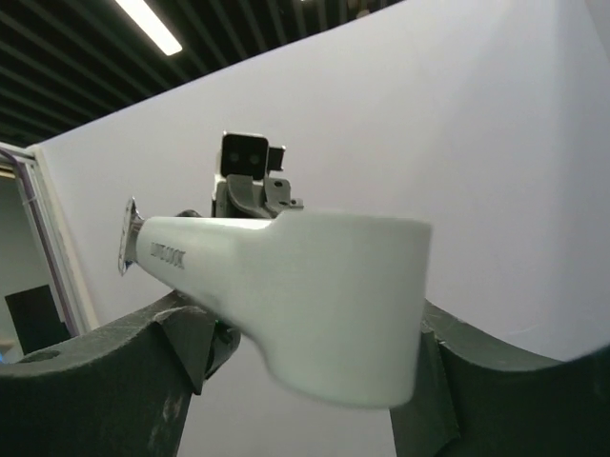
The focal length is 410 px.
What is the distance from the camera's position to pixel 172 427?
0.331 feet

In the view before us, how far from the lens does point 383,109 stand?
0.73 metres

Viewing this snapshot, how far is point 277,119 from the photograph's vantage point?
2.487 feet

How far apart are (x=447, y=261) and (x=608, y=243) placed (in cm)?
27.0

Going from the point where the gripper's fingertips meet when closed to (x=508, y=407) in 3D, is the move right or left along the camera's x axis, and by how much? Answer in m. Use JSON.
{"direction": "right", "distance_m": 0.029}

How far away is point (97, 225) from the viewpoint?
2.607 feet

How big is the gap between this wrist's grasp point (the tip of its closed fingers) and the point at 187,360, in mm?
49

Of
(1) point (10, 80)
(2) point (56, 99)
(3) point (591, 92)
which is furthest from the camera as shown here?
(2) point (56, 99)

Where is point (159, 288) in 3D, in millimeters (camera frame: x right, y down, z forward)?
(-272, 114, 780)

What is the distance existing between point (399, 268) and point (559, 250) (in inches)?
29.04

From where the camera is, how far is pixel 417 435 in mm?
88

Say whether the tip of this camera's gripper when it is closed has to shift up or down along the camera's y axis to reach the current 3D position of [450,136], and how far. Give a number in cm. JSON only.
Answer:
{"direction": "up", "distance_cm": 18.0}

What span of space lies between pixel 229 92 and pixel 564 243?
65.1 cm

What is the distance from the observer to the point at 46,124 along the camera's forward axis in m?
3.08

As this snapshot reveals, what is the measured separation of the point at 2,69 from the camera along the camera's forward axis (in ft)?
7.97

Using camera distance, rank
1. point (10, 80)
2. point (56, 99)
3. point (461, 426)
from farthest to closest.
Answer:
1. point (56, 99)
2. point (10, 80)
3. point (461, 426)

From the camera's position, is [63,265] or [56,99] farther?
[56,99]

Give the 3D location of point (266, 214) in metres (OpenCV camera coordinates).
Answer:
(-0.027, -0.010, 0.295)

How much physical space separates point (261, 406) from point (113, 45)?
2601 mm

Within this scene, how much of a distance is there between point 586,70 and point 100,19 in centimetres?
248.9

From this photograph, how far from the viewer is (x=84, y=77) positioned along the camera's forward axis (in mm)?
2728

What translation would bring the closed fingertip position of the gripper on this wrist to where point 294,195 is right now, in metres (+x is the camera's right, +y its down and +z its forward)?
(-0.015, -0.078, 0.599)

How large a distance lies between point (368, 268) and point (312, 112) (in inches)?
27.83

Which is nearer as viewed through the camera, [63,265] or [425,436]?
[425,436]

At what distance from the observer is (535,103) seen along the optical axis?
0.70m

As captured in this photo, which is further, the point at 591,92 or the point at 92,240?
the point at 92,240

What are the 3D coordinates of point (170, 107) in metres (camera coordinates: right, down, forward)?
(-0.254, -0.229, 0.787)
